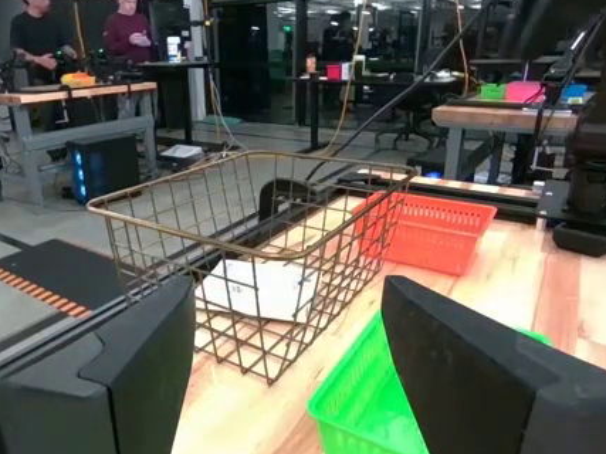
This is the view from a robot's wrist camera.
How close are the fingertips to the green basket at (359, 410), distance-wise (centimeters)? From the fingertips, the distance to the green basket at (359, 410) comes to 24.2 cm.
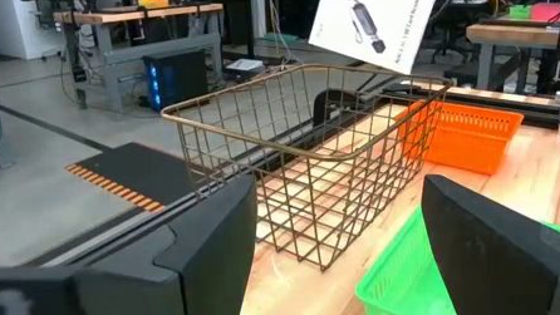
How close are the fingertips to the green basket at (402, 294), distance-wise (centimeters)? From the fingertips, the distance to the green basket at (402, 294) comes to 24.2 cm.
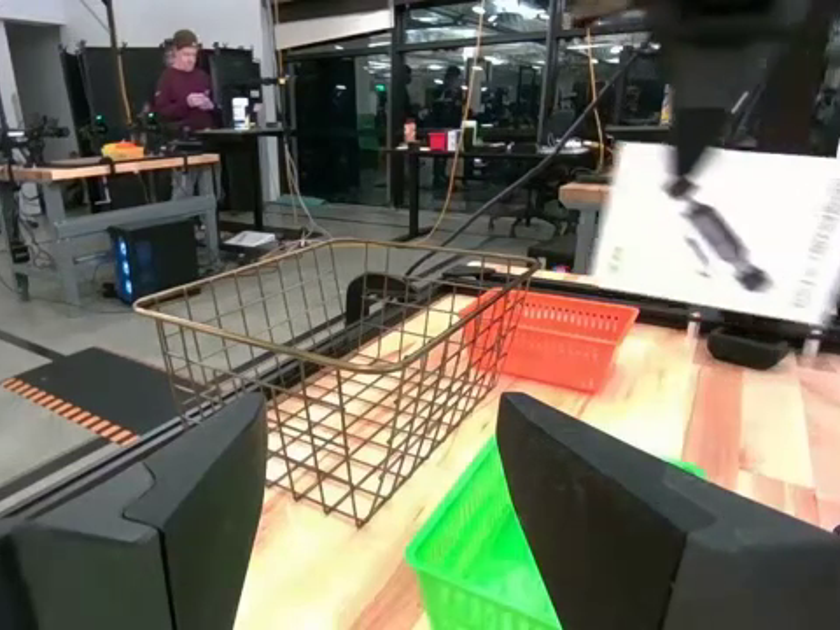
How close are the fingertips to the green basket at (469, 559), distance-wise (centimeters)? From the fingertips, the distance to the green basket at (469, 559) comes to 24.2 cm.
